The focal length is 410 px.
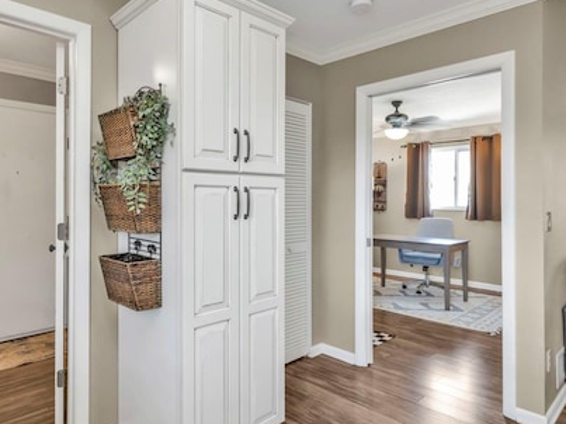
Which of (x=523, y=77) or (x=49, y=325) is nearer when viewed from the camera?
(x=523, y=77)

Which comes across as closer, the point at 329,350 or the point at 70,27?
the point at 70,27

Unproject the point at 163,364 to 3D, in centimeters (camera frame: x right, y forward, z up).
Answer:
(-54, 184, -68)

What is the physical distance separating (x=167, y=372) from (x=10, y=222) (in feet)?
8.52

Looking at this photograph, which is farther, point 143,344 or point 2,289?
point 2,289

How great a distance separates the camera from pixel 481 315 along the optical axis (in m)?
4.72

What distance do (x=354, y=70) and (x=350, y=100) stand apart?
0.22 m

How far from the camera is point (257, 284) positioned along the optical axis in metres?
2.09

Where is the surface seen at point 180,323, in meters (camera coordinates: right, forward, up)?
(-0.44, 1.75, -0.48)

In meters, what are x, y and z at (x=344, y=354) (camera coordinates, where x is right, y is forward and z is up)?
(0.48, 3.30, -1.13)

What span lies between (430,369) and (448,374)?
13 centimetres

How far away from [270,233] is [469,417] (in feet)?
5.36

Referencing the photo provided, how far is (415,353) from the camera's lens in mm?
3523

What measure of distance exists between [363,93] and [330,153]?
54 centimetres

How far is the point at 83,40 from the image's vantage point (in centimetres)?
199

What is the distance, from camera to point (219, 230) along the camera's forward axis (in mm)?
1895

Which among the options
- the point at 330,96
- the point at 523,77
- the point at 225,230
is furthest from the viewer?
the point at 330,96

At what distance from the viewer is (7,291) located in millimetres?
3484

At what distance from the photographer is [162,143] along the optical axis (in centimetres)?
180

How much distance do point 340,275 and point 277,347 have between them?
1.24 metres

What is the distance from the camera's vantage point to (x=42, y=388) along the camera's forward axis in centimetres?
271

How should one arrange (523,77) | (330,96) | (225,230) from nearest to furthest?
(225,230), (523,77), (330,96)

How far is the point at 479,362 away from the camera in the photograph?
3.33 m
